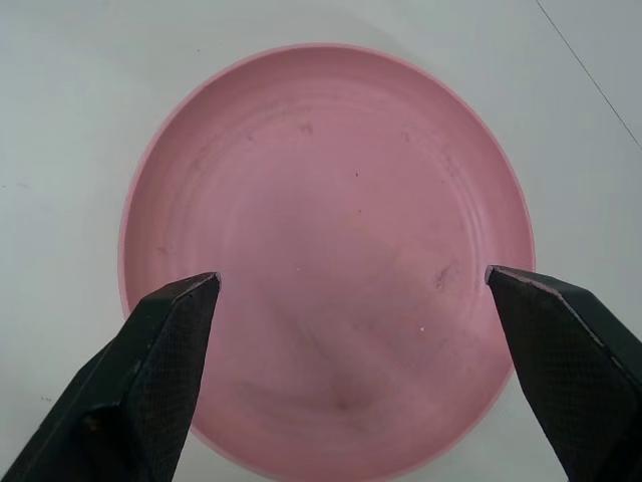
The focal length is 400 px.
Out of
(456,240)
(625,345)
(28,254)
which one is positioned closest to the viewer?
(625,345)

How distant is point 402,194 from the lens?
0.695 ft

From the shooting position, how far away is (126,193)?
0.559 ft

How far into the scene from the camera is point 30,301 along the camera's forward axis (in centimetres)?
16.0

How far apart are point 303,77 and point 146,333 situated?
0.160 m

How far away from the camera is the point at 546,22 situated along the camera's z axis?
25.7cm

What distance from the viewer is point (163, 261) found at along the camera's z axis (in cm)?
17.1

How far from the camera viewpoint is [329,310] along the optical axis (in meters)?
0.195

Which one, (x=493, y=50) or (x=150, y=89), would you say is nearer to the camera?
(x=150, y=89)

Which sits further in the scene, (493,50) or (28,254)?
(493,50)

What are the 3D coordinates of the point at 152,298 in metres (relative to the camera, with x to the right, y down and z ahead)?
(-0.032, 0.011, 0.077)

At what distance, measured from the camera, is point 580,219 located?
0.249 meters

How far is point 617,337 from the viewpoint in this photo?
6.5 cm

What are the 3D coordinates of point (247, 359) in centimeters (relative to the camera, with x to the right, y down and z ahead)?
(-3.1, 5.2, 17.7)

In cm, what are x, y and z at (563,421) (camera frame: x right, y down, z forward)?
(4.6, 3.3, 7.4)

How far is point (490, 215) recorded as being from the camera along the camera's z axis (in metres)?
0.215

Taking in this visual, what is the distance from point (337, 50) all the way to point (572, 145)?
0.555 ft

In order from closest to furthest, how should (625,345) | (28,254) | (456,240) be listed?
(625,345), (28,254), (456,240)

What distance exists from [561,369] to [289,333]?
0.422 ft

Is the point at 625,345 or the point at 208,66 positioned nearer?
the point at 625,345

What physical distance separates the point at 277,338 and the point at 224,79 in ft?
0.392

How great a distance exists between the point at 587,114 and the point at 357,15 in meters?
0.169

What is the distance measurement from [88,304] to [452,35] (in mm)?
238
